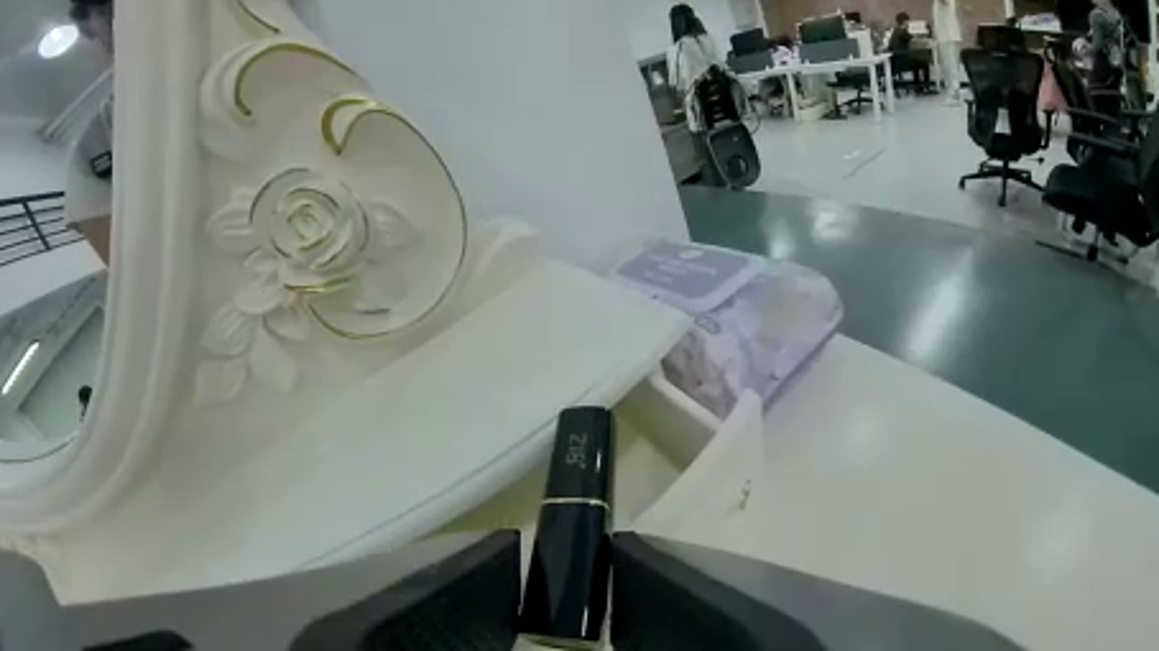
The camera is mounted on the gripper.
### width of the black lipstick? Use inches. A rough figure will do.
1

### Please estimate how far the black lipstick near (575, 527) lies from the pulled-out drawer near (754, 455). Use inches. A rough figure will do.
3

